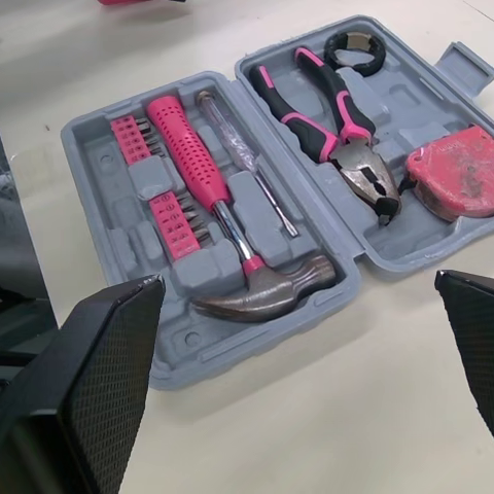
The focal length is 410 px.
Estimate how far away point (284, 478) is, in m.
0.184
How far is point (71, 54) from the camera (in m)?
0.375
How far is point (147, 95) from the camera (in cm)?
28.7
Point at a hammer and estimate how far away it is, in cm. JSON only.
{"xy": [274, 293], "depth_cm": 20.7}
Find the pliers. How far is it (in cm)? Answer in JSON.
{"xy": [363, 169], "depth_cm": 24.3}
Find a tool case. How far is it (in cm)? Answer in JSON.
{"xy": [418, 103], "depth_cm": 28.4}
